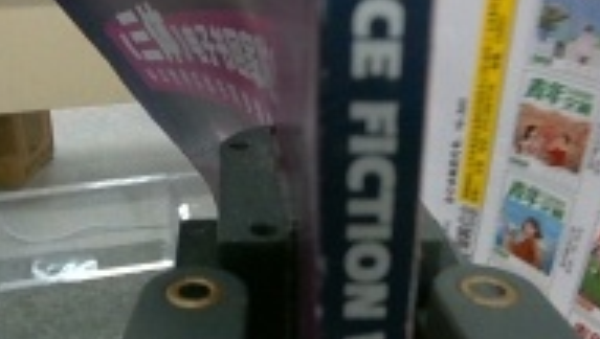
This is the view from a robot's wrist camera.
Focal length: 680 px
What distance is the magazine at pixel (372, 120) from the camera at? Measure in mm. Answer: Roughly 53 mm.
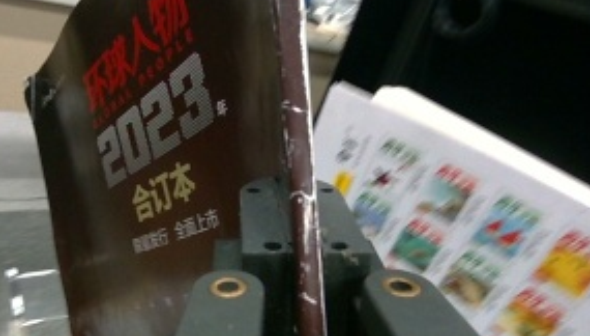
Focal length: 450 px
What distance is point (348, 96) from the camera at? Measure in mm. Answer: Roughly 262 mm.
